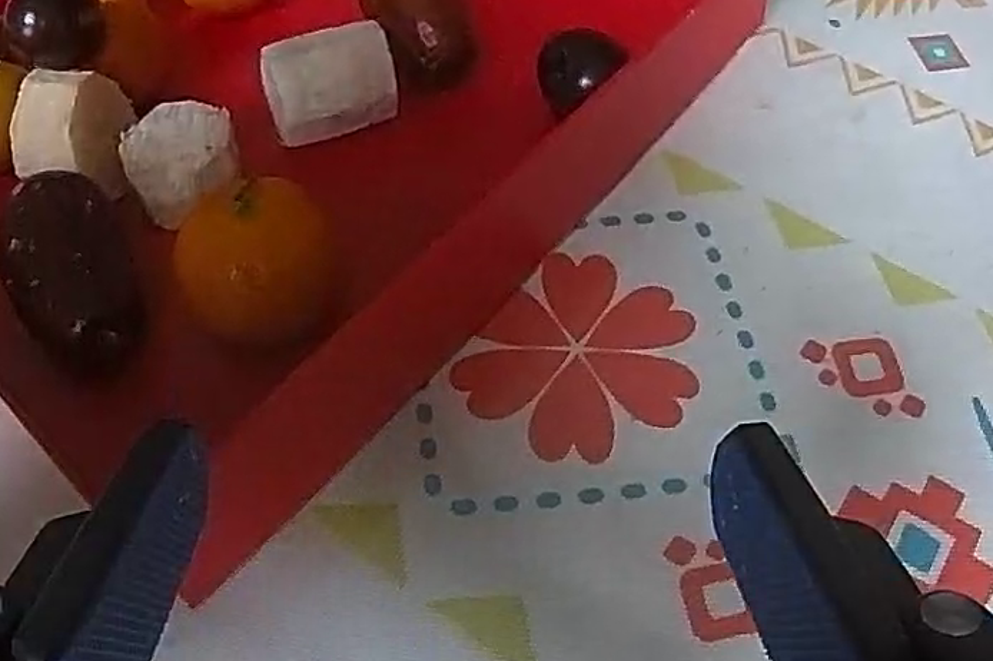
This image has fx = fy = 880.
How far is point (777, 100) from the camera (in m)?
0.241
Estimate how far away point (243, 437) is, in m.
0.138
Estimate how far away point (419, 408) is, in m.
0.180
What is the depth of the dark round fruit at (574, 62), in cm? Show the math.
True size ~ 2.3 cm
Edge pixels: (541, 93), (605, 35)
Size in the image = sqrt((605 - 541)**2 + (93 - 35)**2) = 86 px
Depth = focal length * true size / size in the image = 880 * 2.3 / 86 = 23.5 cm
